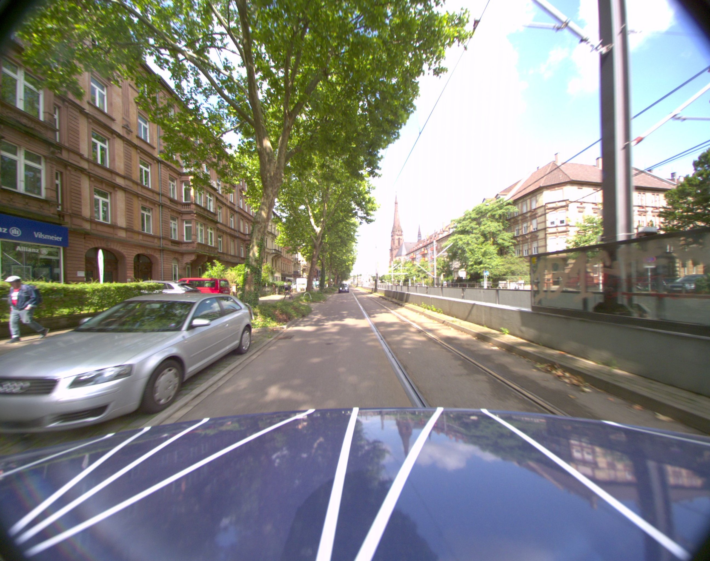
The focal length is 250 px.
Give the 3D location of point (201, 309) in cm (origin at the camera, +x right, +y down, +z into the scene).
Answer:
(-279, 46, 449)

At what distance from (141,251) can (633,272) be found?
84.6 feet

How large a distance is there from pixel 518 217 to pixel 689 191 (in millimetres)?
18445

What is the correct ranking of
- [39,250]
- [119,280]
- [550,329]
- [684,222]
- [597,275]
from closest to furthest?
1. [597,275]
2. [550,329]
3. [39,250]
4. [119,280]
5. [684,222]

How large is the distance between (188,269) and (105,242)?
915cm

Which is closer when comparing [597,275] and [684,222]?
[597,275]

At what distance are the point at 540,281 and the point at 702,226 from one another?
4487 cm

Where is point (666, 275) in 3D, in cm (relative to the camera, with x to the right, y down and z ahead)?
(369, -9, 296)

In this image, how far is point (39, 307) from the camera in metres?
6.91

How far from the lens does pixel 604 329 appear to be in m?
3.71

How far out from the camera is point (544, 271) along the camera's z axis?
4897mm

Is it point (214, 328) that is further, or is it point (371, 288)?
point (371, 288)

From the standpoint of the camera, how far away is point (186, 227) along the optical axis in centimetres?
2530

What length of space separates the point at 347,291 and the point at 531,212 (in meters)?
33.2

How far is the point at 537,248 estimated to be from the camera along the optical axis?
133ft

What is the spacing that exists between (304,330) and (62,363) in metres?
6.77

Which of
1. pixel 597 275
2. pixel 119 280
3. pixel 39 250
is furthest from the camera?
pixel 119 280

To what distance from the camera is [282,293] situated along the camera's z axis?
119 feet

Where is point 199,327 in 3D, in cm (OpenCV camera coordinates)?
(-282, 80, 449)

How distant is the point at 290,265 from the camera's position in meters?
69.3

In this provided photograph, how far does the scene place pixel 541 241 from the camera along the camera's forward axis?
39421 millimetres

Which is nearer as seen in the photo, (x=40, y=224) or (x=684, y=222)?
(x=40, y=224)

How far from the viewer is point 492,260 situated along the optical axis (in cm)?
3740
